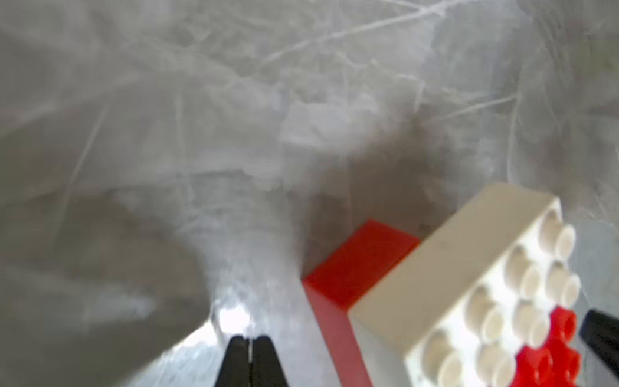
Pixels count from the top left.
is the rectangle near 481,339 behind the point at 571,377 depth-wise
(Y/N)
N
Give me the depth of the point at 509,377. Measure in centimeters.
Maybe 11.8 centimeters.
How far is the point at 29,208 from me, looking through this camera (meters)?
Approximately 0.075 meters.
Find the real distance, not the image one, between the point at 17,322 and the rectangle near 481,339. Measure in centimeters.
Roughly 10.7 centimeters.
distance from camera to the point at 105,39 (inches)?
I'd estimate 3.0 inches.
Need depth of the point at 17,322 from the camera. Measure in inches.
Approximately 3.1 inches.
